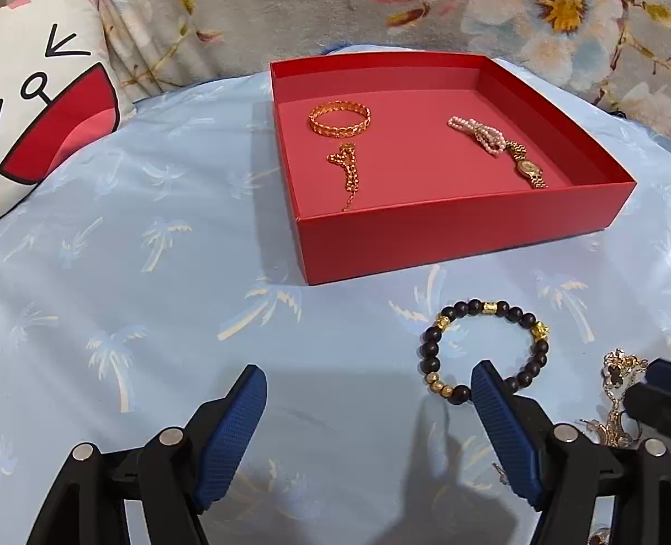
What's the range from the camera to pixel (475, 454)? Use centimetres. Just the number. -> 11.6
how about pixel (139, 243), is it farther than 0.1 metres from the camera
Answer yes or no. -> yes
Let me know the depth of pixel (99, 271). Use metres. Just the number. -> 0.193
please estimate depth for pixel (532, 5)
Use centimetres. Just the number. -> 26.2
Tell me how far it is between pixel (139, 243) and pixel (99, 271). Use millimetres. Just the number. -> 36
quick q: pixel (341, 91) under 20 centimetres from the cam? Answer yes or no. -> no
